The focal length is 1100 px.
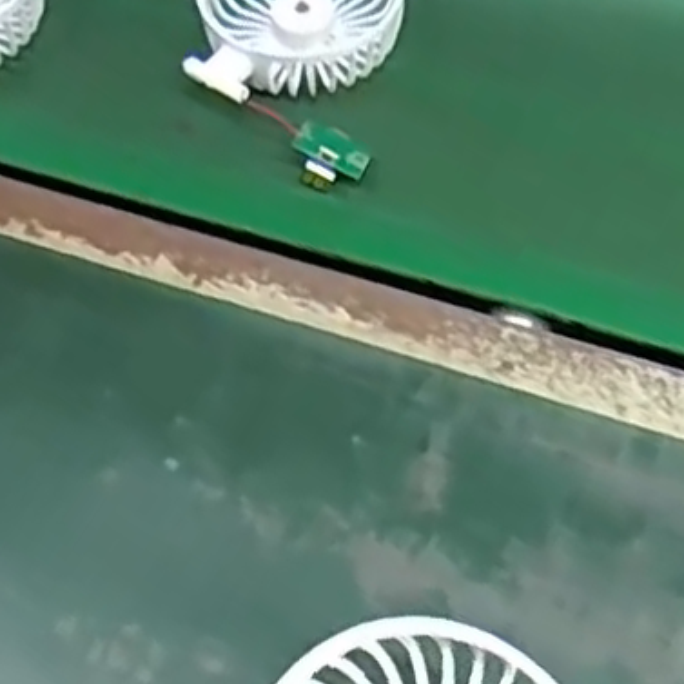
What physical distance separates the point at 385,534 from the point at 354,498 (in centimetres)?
1.6

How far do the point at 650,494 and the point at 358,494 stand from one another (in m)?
0.097

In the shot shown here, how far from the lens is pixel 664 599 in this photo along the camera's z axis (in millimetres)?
352

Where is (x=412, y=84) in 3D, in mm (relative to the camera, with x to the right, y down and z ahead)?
(31, -113, 481)

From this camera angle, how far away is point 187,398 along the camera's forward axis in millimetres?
390

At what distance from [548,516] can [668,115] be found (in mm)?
210

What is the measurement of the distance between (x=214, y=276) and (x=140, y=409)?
0.062 meters

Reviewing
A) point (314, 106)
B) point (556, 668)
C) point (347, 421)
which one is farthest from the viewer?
point (314, 106)

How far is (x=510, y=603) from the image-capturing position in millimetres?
353

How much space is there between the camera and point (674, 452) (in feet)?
1.226

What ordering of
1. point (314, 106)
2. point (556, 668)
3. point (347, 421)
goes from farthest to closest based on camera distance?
point (314, 106) > point (347, 421) > point (556, 668)

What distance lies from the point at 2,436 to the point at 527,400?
0.185 m

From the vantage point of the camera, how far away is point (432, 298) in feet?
1.352

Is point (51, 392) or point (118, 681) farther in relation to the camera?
point (51, 392)

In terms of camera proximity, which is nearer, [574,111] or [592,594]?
[592,594]

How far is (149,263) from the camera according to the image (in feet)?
1.390

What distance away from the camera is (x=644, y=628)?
1.142ft

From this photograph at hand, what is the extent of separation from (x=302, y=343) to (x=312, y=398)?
21mm

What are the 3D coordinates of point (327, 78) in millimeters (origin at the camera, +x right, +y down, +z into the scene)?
(-6, -112, 464)

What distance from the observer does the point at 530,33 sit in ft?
1.594

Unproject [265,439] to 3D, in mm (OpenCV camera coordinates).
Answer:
(-27, 34, 383)

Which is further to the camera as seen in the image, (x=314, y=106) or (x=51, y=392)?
(x=314, y=106)

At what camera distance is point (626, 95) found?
0.485 m
